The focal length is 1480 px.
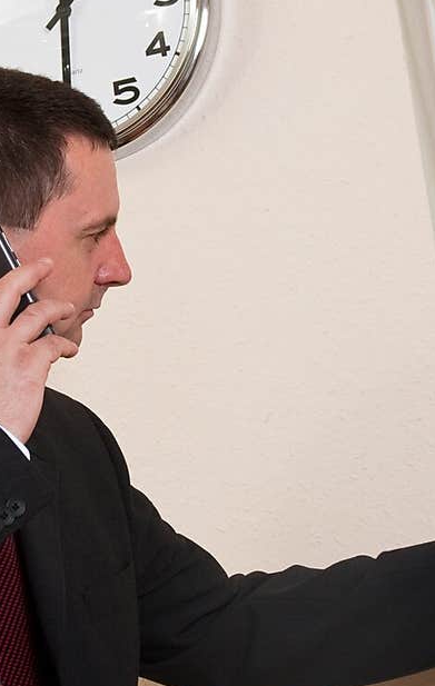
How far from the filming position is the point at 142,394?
2.01 metres

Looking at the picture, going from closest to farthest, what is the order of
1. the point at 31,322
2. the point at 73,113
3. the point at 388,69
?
1. the point at 31,322
2. the point at 73,113
3. the point at 388,69

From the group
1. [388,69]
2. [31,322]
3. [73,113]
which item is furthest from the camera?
[388,69]

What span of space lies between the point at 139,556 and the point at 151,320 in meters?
0.36

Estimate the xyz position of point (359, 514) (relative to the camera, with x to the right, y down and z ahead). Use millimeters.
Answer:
(182, 219, 1891)

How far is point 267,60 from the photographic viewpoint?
2019 mm

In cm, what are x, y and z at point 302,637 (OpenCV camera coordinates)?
(10, 35, 177)

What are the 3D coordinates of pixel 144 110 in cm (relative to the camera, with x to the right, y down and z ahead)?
(-10, -32, 202)

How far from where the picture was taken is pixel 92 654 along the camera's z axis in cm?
158

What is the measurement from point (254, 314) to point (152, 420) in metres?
0.20

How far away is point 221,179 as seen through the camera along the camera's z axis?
79.4 inches

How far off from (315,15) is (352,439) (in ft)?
1.89

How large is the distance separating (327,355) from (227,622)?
1.22 ft

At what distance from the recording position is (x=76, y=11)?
2.10 meters

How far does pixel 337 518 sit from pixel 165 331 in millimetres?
349

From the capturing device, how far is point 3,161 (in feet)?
5.27

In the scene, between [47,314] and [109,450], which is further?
[109,450]

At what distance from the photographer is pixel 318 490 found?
1.91m

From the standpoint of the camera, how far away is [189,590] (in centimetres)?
181

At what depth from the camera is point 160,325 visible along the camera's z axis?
202 centimetres

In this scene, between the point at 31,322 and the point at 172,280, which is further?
the point at 172,280

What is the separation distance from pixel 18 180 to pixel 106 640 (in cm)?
52

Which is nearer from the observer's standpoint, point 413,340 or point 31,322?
point 31,322
